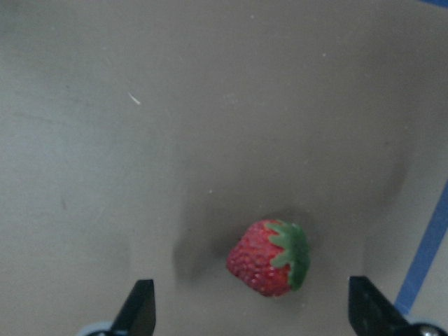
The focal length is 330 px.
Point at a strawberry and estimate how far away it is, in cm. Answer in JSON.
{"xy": [269, 258], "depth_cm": 12.8}
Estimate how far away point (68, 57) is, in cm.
13.2
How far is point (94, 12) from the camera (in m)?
0.128
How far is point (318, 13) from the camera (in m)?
0.129
